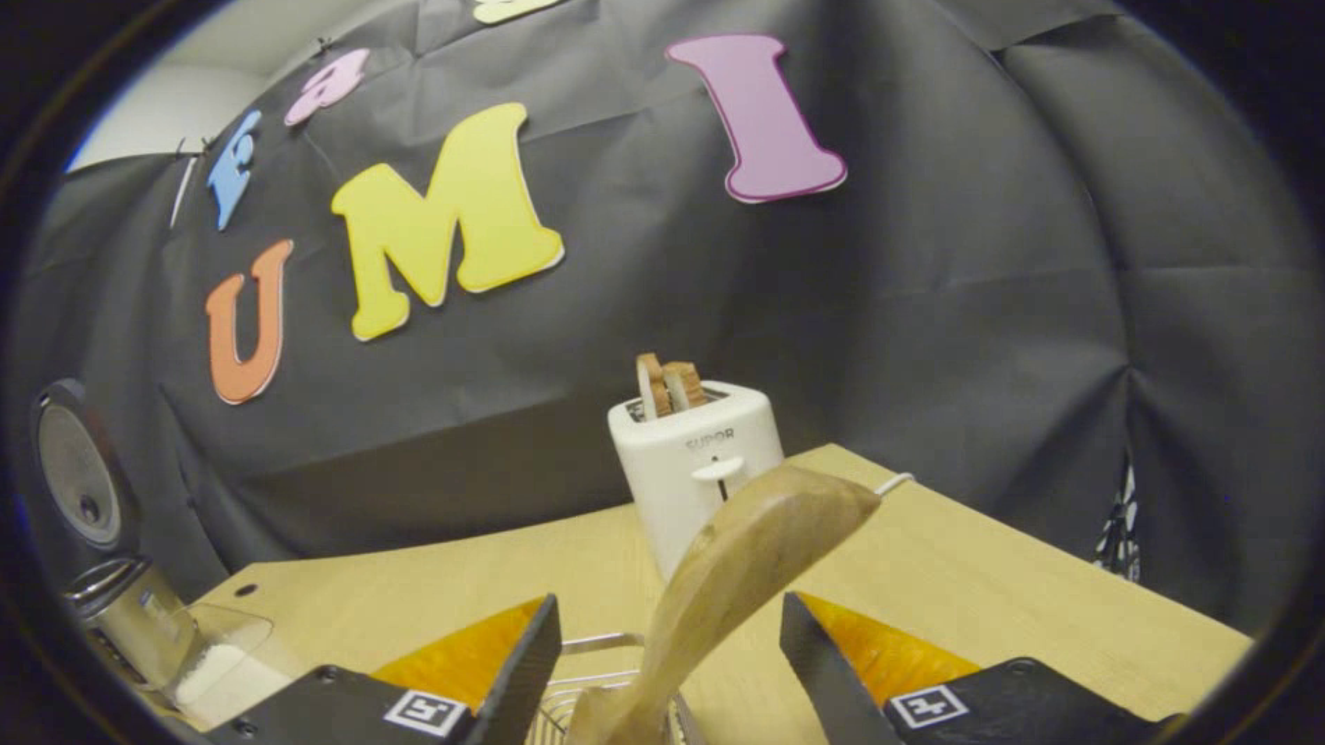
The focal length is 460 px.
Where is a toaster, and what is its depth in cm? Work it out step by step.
Pixel: (693, 451)
Edges: (632, 493), (779, 440)
Span in the image = √((779 - 632)² + (493 - 440)²) = 156 px
Real span ≈ 12.4 cm
Distance = focal length · real span / span in the image = 460 · 12.4 / 156 = 36.6 cm
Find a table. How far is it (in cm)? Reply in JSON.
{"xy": [1028, 615], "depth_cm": 19.5}
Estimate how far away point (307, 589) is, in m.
0.504
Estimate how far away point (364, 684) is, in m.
0.069
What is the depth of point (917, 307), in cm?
49.9
